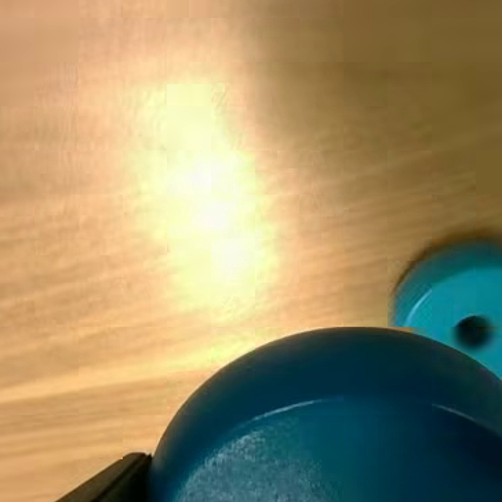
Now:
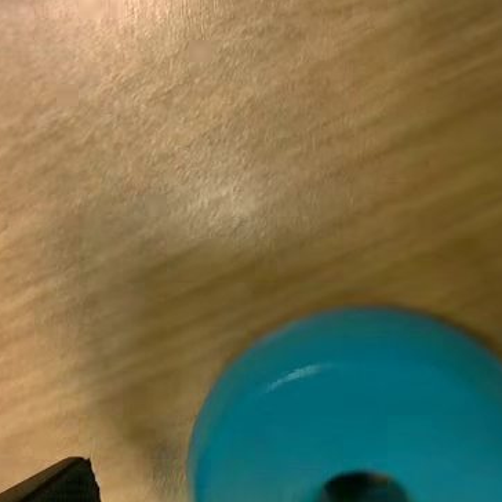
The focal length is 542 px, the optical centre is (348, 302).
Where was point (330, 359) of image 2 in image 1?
[482, 267]
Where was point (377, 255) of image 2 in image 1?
[497, 222]
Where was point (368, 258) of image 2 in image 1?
[493, 222]
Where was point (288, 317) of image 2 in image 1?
[448, 243]
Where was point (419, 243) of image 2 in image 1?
out of view
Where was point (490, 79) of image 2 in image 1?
out of view
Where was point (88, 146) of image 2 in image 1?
[385, 150]
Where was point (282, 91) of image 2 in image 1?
[481, 144]
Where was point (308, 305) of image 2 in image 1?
[459, 239]
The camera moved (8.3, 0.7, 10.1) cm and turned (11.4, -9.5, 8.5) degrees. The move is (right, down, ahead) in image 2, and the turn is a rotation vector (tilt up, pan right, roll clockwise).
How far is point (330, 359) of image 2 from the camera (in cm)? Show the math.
In image 1: (482, 267)
Lens distortion: small
With the camera's turn undone = (482, 267) rotated by (-11.4, 9.5, -8.5) degrees = (584, 349)
Parallax in x = 584 - 330 = 254 px
Pixels from centre = 584 - 348 = 236 px
Depth = (focal length × move right - pixels from centre × move ahead) / parallax = (542 × 8.3 - 236 × 10.1) / 254 = (4498.6 - 2383.6) / 254 = 2115 / 254 = 8.3 cm
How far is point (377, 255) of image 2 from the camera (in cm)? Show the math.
In image 1: (497, 222)
Lens distortion: small
With the camera's turn undone = (497, 222) rotated by (-11.4, 9.5, -8.5) degrees = (590, 300)
Parallax in x = 590 - 377 = 213 px
Pixels from centre = 590 - 348 = 242 px
Depth = (focal length × move right - pixels from centre × move ahead) / parallax = (542 × 8.3 - 242 × 10.1) / 213 = (4498.6 - 2444.2) / 213 = 2054.4 / 213 = 9.6 cm
